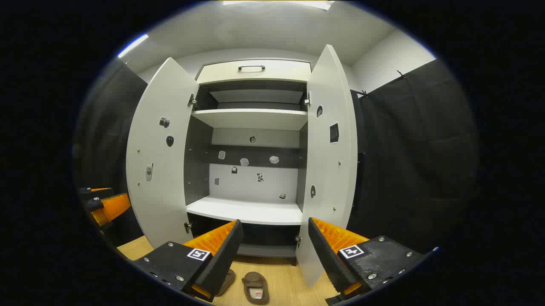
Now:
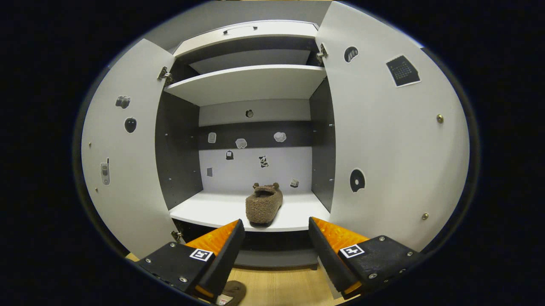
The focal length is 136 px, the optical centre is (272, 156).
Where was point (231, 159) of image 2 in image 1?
[235, 173]
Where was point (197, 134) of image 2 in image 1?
[210, 150]
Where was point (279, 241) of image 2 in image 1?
[267, 237]
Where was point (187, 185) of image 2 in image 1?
[199, 189]
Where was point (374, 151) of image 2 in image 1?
[319, 175]
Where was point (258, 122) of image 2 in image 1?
[259, 146]
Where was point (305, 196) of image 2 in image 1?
[290, 205]
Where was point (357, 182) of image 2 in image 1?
[312, 192]
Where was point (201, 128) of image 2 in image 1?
[213, 145]
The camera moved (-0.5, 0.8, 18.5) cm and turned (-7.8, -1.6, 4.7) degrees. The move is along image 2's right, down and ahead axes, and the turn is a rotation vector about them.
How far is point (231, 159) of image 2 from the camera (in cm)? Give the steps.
In image 1: (235, 173)
Lens distortion: small
With the camera's turn undone = (235, 173) rotated by (7.8, 1.6, -4.7) degrees = (240, 157)
Disparity in x = 240 - 231 = 9 px, too small to triangulate
Depth ≈ 57.4 cm
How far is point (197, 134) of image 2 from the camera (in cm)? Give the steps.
In image 1: (210, 150)
Lens distortion: too large to triangulate
Depth ≈ 55.8 cm
